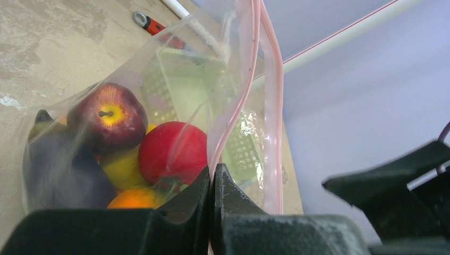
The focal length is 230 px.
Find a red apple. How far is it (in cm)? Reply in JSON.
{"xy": [172, 148], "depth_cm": 20.8}
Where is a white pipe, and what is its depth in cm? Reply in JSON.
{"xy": [295, 63], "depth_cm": 46.7}
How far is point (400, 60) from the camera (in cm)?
74.5
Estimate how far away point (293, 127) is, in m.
0.964
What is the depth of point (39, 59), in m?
0.320
